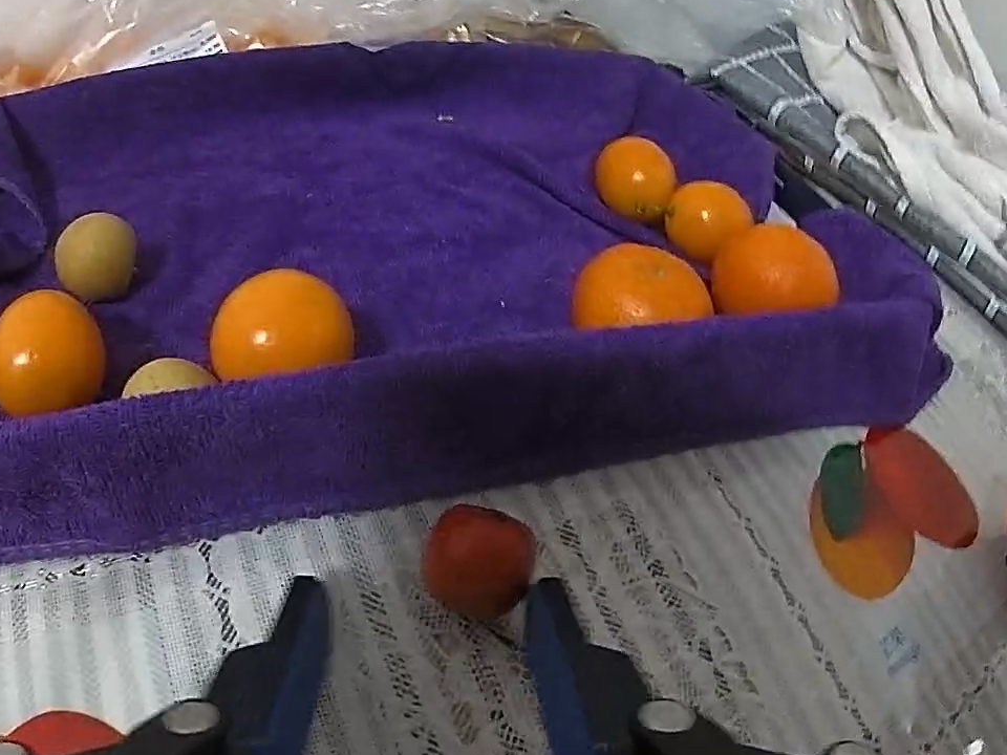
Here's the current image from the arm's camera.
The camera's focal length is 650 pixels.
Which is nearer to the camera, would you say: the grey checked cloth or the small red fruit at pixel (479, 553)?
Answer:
The small red fruit
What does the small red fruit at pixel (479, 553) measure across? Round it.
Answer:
0.02 meters
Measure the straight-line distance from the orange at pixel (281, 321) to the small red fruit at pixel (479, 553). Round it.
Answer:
0.07 meters
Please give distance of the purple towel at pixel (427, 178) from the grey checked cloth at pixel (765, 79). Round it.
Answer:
0.23 meters
